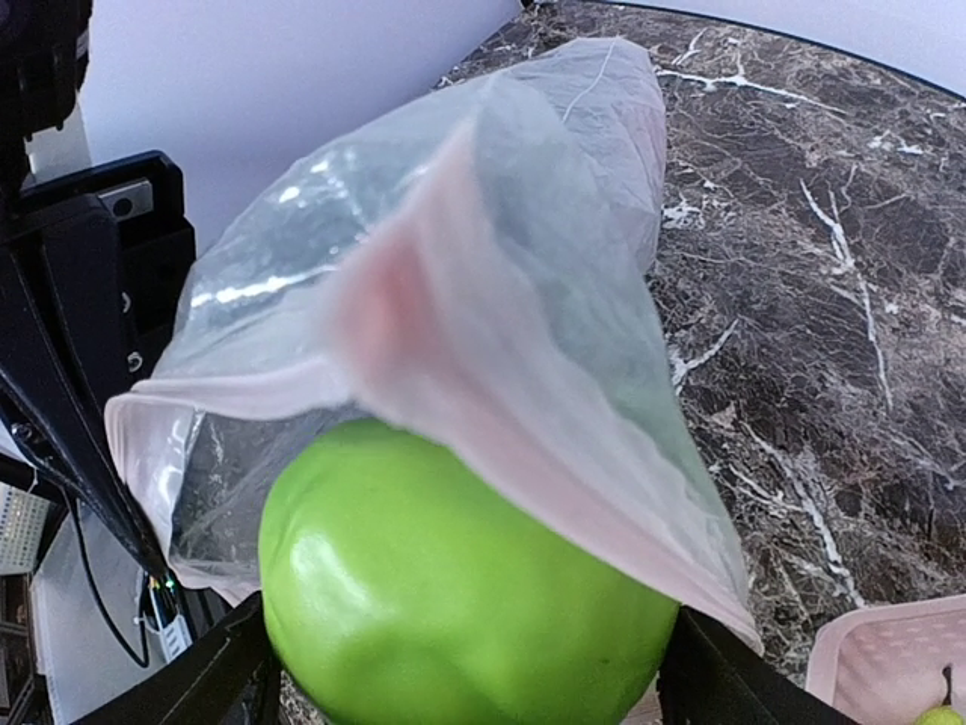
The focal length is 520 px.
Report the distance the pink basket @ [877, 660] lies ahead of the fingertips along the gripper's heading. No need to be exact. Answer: about 0.03 m
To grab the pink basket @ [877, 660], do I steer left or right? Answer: right
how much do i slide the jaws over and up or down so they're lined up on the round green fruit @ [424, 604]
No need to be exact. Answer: 0.01 m left / 0.03 m up
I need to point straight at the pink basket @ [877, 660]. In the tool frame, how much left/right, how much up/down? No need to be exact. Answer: 0.20 m right / 0.11 m down
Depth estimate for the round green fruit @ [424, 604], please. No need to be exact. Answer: about 0.06 m
